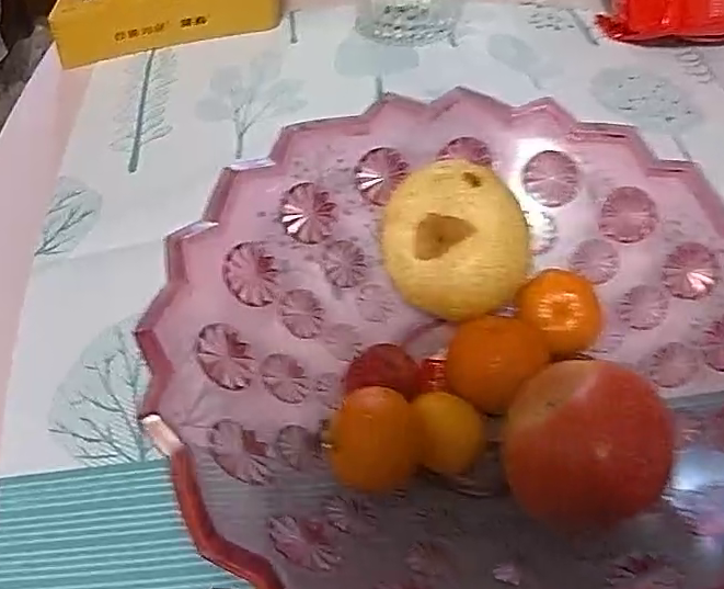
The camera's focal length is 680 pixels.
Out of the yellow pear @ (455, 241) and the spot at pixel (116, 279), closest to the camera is the yellow pear @ (455, 241).
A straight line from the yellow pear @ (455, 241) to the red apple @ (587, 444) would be 4.3 in long.
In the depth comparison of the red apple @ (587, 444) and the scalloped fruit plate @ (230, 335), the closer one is the red apple.
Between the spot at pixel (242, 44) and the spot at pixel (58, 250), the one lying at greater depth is the spot at pixel (242, 44).
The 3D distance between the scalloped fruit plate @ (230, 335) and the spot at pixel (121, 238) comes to 5.5 in.
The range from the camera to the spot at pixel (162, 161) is 16.3 in.
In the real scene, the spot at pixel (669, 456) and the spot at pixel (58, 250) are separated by 13.4 in, point to point.
